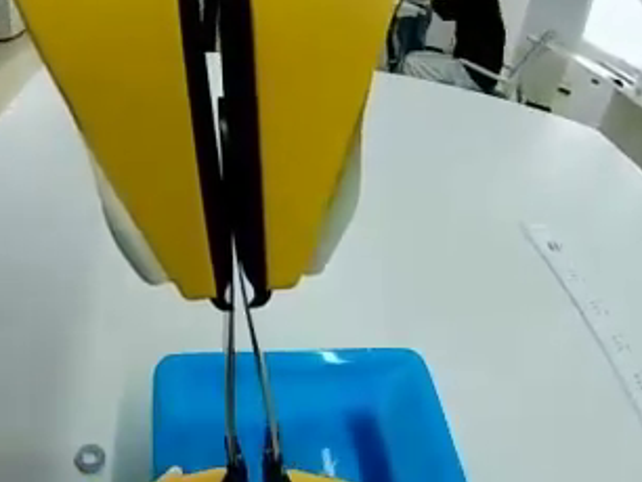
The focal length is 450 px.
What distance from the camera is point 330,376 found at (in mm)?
199

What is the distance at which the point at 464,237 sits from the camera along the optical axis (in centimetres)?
39.4

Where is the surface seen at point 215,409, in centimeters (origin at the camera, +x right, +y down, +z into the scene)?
(-4.9, 8.0, 19.5)

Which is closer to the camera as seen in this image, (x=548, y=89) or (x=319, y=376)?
(x=319, y=376)

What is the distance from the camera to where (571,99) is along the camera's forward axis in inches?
117.77

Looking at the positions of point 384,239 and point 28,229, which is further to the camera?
point 384,239

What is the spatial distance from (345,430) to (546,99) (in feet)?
13.698

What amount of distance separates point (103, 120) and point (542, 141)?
0.796m

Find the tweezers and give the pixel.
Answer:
[244,369]

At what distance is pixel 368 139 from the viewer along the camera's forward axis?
516 mm

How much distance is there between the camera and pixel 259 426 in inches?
8.15

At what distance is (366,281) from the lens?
0.317 m

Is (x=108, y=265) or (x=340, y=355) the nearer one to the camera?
(x=340, y=355)

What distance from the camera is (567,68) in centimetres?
309.7

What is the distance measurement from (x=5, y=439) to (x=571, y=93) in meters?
3.801

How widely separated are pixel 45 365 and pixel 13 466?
6.3 cm

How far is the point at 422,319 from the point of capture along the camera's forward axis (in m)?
0.300

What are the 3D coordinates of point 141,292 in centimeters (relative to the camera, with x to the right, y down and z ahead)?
(-11.3, 3.2, 26.3)
